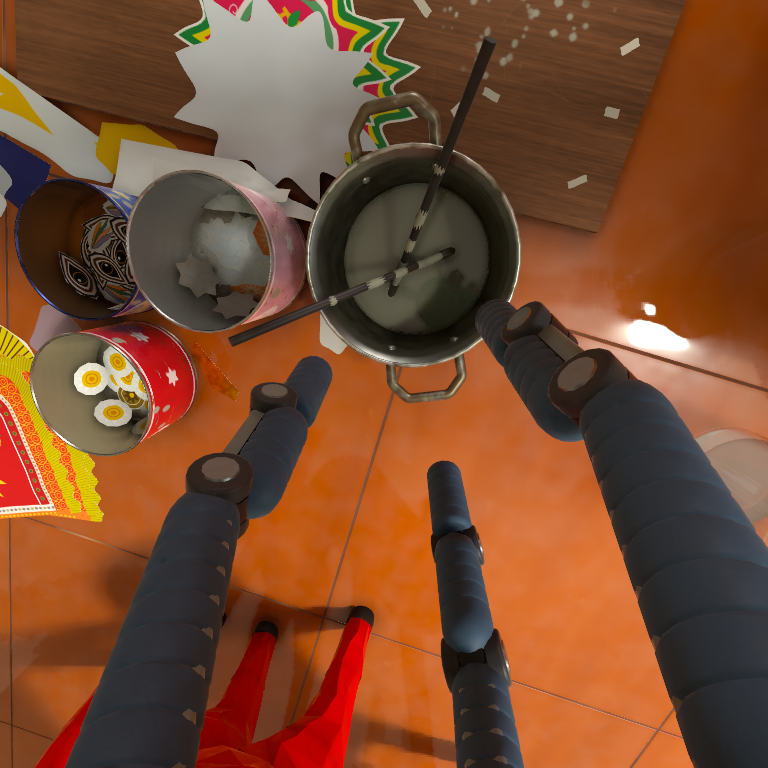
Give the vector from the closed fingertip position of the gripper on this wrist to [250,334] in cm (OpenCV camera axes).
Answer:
(-11.2, -4.5, 13.8)

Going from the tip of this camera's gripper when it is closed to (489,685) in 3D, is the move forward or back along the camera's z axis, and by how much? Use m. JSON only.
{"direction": "back", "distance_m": 0.055}

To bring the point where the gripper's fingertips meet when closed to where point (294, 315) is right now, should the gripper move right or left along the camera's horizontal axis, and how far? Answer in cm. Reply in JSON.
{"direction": "left", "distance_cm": 8.3}

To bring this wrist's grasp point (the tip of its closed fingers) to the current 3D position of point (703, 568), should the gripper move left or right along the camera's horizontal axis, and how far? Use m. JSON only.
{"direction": "right", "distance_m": 0.022}

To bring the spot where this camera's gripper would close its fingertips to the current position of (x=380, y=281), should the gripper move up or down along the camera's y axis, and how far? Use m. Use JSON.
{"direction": "up", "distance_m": 0.097}

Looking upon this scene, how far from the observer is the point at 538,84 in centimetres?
36.4

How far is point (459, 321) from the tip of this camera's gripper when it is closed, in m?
0.262

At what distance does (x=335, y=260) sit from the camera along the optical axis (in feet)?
1.259

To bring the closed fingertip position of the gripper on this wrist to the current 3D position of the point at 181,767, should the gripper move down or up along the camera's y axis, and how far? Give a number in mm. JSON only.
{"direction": "down", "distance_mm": 41}

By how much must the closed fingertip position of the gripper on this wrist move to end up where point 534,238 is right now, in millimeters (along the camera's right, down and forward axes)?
(135, -153, 240)

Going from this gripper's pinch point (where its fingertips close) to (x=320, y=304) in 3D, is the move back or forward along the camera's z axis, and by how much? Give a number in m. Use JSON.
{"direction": "forward", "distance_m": 0.164}

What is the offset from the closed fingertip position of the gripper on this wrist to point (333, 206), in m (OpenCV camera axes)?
(-0.054, -0.149, 0.159)

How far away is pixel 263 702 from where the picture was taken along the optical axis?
643mm

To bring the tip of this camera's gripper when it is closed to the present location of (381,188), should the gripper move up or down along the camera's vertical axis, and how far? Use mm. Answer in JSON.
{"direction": "up", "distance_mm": 187}

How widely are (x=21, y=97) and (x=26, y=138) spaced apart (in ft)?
0.122

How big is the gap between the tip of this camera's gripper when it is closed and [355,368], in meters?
0.307

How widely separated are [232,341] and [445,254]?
0.212 meters

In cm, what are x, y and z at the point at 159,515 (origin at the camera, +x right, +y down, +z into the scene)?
(-30.8, 18.0, 56.4)

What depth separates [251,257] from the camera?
1.449 ft
